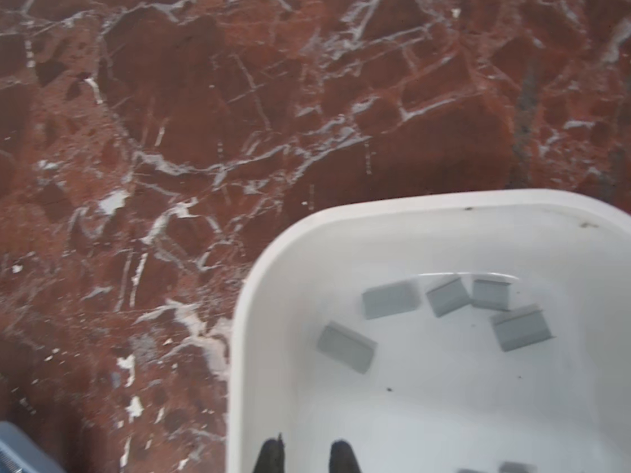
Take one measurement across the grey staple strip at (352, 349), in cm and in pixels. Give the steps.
Actual span ≈ 2.9 cm
Edges: (321, 334), (373, 360)
Span in pixels = √((373 - 321)² + (360 - 334)²) = 58 px
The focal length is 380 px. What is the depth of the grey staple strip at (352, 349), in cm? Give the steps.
Depth = focal length × actual span / span in pixels = 380 × 2.9 / 58 = 19.0 cm
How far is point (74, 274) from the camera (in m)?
0.249
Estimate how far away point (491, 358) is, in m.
0.187
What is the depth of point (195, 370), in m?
0.218
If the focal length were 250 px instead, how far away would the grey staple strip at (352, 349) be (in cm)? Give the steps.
Depth = focal length × actual span / span in pixels = 250 × 2.9 / 58 = 12.5 cm
